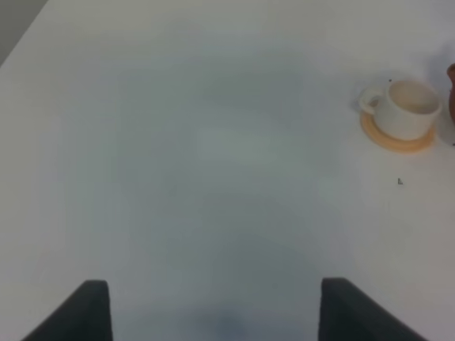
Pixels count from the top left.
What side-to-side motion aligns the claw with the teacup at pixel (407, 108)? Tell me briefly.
Roughly 20.1cm right.
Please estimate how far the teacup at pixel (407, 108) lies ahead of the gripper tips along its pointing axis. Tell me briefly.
Roughly 36.9cm ahead of the tips.
